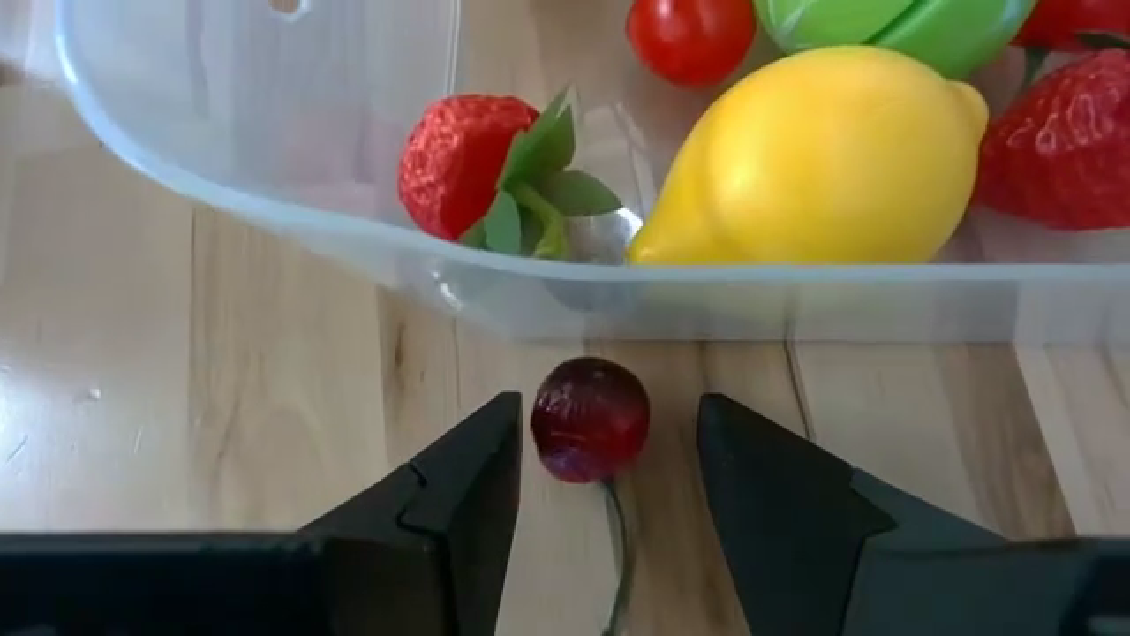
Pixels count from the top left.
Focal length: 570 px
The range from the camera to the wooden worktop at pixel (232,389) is 12 centimetres.
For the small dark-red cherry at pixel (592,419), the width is 2 centimetres.
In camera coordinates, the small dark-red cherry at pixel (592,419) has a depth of 10 centimetres.
